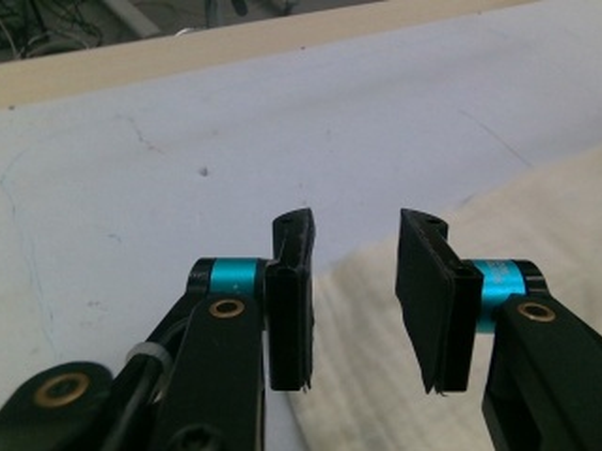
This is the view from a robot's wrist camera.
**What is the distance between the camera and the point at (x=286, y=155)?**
Around 0.245 m

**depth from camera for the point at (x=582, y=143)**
Around 0.284 m

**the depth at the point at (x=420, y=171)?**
Around 0.249 m

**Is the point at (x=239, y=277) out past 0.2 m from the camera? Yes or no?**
No

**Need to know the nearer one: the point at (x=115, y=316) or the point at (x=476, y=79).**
The point at (x=115, y=316)

